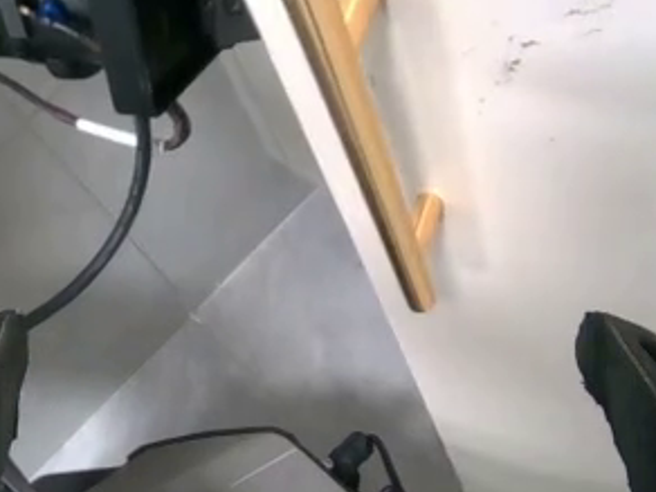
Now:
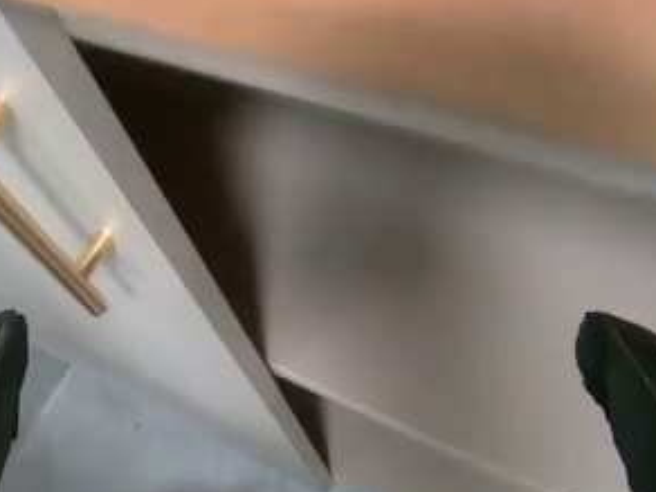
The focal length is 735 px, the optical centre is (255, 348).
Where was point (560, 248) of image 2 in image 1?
out of view
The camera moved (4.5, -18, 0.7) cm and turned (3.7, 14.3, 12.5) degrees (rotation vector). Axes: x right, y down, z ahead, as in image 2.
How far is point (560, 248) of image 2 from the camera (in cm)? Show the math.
In image 1: out of view, so can't triangulate
Depth by eye ≈ 50.7 cm
